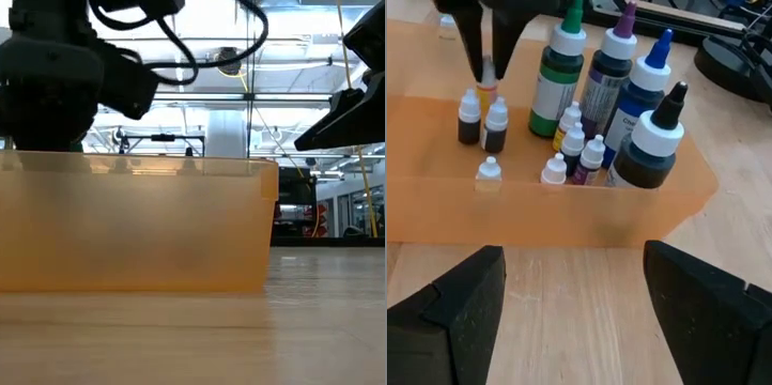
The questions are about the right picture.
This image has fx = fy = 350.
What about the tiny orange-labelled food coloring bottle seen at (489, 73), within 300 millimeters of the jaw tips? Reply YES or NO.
YES
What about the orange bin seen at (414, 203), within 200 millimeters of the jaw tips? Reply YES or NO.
YES
